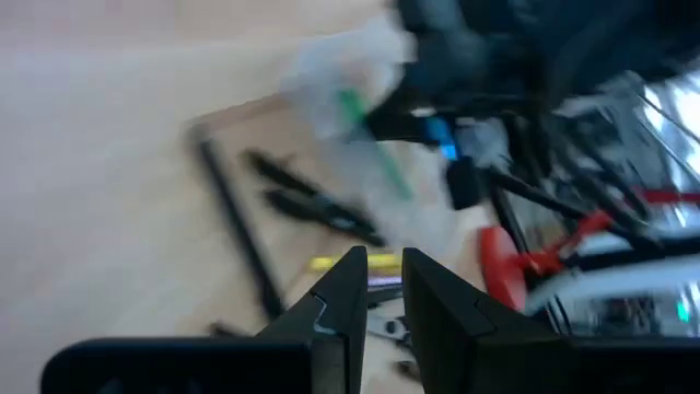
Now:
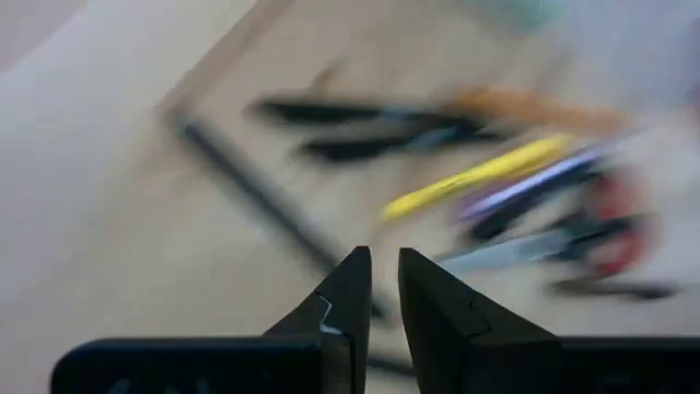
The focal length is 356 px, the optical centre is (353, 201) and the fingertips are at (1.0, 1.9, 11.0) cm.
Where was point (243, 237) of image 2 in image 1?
[215, 242]
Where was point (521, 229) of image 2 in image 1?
[386, 311]
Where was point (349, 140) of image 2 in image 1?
[296, 201]
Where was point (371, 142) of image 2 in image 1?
[307, 209]
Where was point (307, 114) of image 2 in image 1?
[273, 175]
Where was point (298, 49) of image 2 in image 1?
[277, 134]
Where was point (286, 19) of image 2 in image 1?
[274, 115]
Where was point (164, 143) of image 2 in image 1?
[182, 145]
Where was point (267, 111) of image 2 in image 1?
[251, 160]
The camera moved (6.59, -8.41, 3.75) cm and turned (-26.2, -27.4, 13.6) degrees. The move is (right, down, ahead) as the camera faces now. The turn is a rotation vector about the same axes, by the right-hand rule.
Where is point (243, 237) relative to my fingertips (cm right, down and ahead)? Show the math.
Match in image 1: (215, 242)
Lens distortion: small
With the camera's turn undone = (215, 242) rotated by (26.2, 27.4, -13.6) degrees = (384, 86)
Disparity in y = 86 − 237 = -151 px
Pixels from centre = 86 − 201 = -115 px
Depth = (focal length × move down − pixels from centre × move ahead) ÷ disparity = (356 × (-8.41) − (-115) × 3.75) ÷ (-151) = (-2993.96 − (-431.25)) ÷ (-151) = -2562.71 ÷ (-151) = 17.0 cm
Right of the camera = (x − centre x) × depth ÷ focal length = (243 − 353) × 17.0 ÷ 356 = -5.3 cm
Down from the camera = (y − centre y) × depth ÷ focal length = (237 − 201) × 17.0 ÷ 356 = 1.7 cm
From the fingertips = (right, down, depth) − fingertips = (-5.3, 1.7, 17.0) − (1.0, 1.9, 11.0) = (-6.3, -0.2, 6.0) cm
Would the fingertips close on that exact spot? no
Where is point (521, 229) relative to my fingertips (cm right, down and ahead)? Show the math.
Match in image 1: (386, 311)
Lens distortion: small
With the camera's turn undone = (386, 311) rotated by (26.2, 27.4, -13.6) degrees = (589, 111)
Disparity in y = 111 − 229 = -118 px
Pixels from centre = 111 − 201 = -90 px
Depth = (focal length × move down − pixels from centre × move ahead) ÷ disparity = (356 × (-8.41) − (-90) × 3.75) ÷ (-118) = (-2993.96 − (-337.5)) ÷ (-118) = -2656.46 ÷ (-118) = 22.5 cm
Right of the camera = (x − centre x) × depth ÷ focal length = (521 − 353) × 22.5 ÷ 356 = 10.6 cm
Down from the camera = (y − centre y) × depth ÷ focal length = (229 − 201) × 22.5 ÷ 356 = 1.8 cm
From the fingertips = (right, down, depth) − fingertips = (10.6, 1.8, 22.5) − (1.0, 1.9, 11.0) = (9.6, -0.1, 11.5) cm
Would the fingertips close on that exact spot? no
